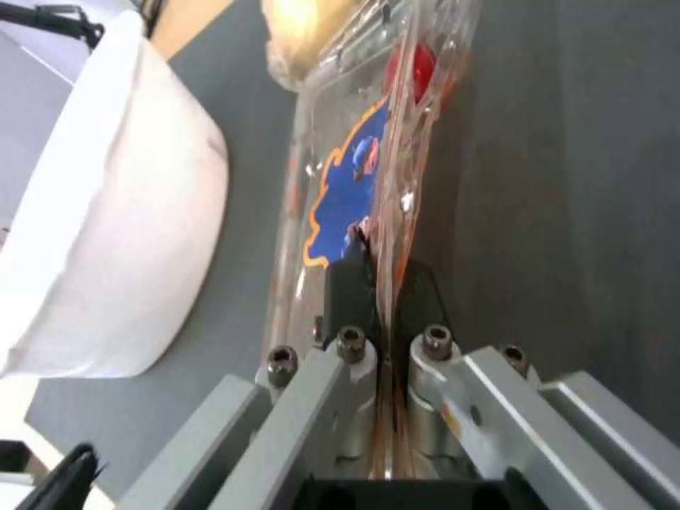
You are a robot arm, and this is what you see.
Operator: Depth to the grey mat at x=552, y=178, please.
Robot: Approx. 13.2 cm
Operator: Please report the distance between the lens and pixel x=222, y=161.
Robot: Approx. 28.0 cm
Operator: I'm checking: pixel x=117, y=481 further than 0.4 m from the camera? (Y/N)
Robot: N
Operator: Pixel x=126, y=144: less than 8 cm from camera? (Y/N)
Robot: N
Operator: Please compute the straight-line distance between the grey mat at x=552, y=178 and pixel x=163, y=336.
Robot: Approx. 25.6 cm
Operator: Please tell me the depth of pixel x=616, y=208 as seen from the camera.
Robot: Approx. 11.8 cm
